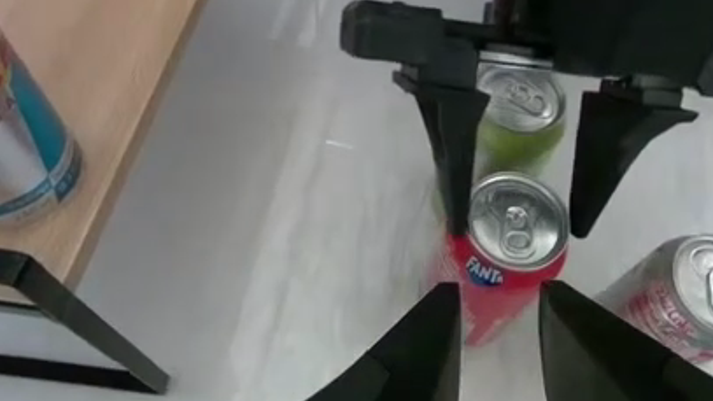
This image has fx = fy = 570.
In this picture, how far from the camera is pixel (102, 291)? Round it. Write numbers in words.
Thirty-seven centimetres
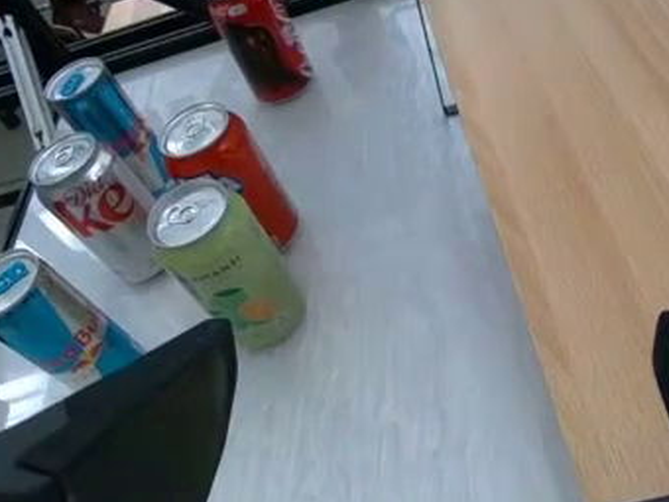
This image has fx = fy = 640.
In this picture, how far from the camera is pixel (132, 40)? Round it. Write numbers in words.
Eighty-three centimetres
